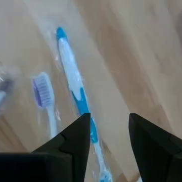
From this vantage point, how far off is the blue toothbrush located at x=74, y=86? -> 159 millimetres.
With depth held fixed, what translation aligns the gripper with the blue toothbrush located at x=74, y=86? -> Left 30 millimetres, then up 4 millimetres.
